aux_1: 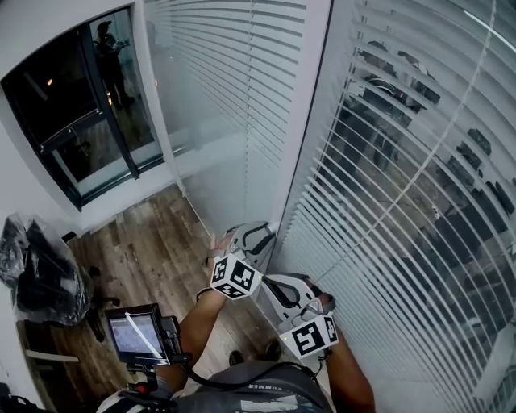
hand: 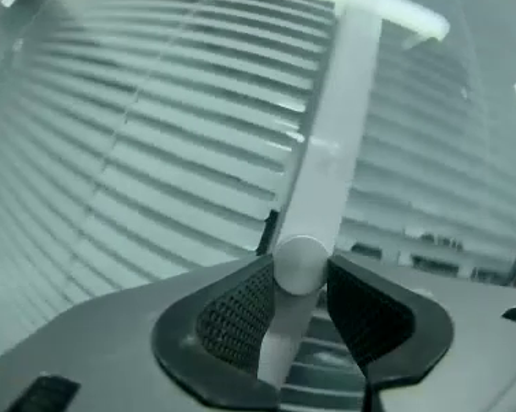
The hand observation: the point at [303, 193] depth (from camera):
4.4 inches.
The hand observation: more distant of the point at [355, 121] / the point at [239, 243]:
The point at [239, 243].
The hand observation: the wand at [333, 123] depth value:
4.4 inches.
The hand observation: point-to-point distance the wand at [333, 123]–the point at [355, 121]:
0.6 inches.
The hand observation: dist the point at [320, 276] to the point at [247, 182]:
3.4 inches.
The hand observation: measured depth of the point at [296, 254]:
4.1 inches.
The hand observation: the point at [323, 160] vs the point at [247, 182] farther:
The point at [247, 182].
